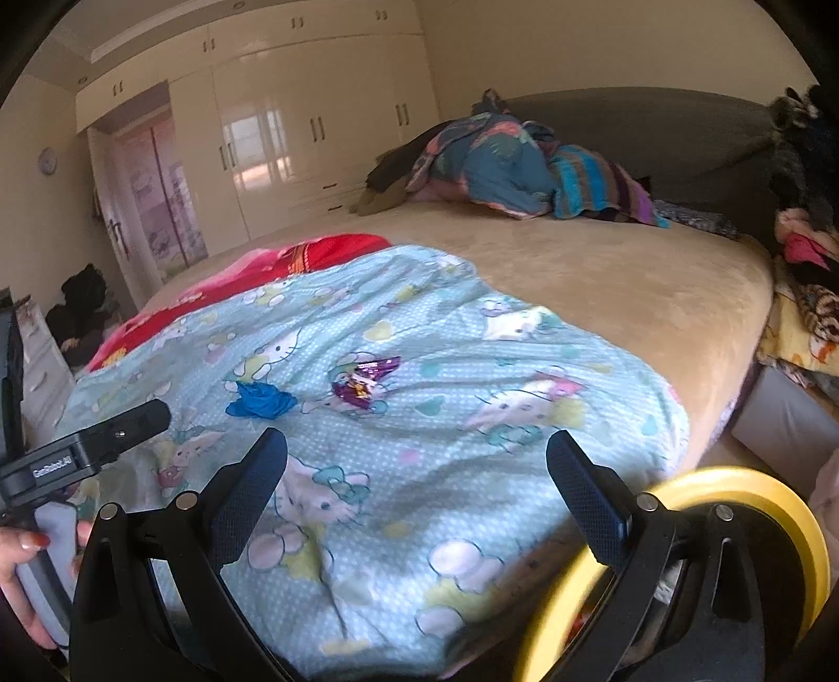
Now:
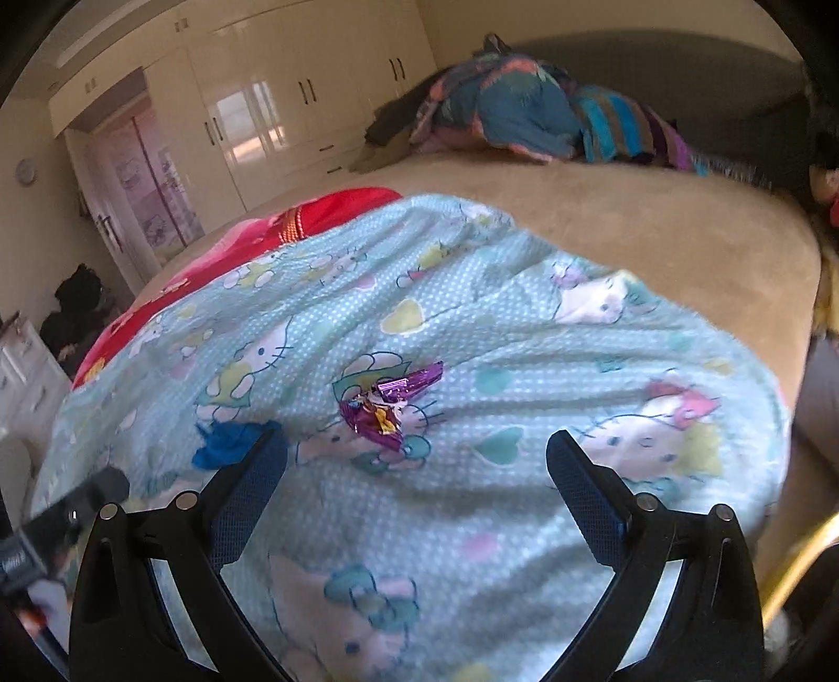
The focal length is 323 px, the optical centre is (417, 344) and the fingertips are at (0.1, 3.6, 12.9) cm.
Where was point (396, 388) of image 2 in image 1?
[369, 367]
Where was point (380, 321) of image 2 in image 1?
[364, 333]
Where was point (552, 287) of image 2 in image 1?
[481, 316]
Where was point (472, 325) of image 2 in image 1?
[424, 338]
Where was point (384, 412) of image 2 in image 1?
[361, 386]
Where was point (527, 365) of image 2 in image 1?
[453, 361]
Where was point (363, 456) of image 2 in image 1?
[345, 411]
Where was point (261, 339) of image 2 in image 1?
[278, 341]
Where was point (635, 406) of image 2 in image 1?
[518, 384]
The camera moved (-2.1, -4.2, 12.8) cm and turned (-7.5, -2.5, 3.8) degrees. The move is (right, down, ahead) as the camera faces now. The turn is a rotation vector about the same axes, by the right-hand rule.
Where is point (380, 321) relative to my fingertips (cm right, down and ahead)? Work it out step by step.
Match in image 1: (364, 333)
Lens distortion: small
Corrected for the turn = (364, 333) rotated by (7.5, 2.5, -3.8) degrees = (376, 294)
Disparity in y = 294 - 321 = -27 px
Pixels from centre = 294 - 344 = -50 px
Depth = (focal length * move down - pixels from centre * move ahead) / disparity = (323 * (-4.2) - (-50) * 12.8) / (-27) = (-1356.6 - (-640)) / (-27) = -716.6 / (-27) = 26.5 cm
Right of the camera = (x - centre x) * depth / focal length = (380 - 417) * 26.5 / 323 = -3.0 cm
Down from the camera = (y - centre y) * depth / focal length = (321 - 344) * 26.5 / 323 = -1.9 cm
From the fingertips = (right, down, depth) - fingertips = (-3.0, -1.9, 26.5) - (0.1, 3.6, 12.9) = (-3.1, -5.5, 13.6) cm
Between the fingers? no
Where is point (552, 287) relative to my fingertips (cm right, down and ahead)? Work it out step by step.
Match in image 1: (481, 316)
Lens distortion: too large to triangulate
Estimated depth: about 24.9 cm
Right of the camera: about 11.2 cm
Down from the camera: about -4.7 cm
From the fingertips = (right, down, depth) - fingertips = (11.2, -4.7, 24.9) - (0.1, 3.6, 12.9) = (11.1, -8.3, 12.0) cm
Between the fingers? no
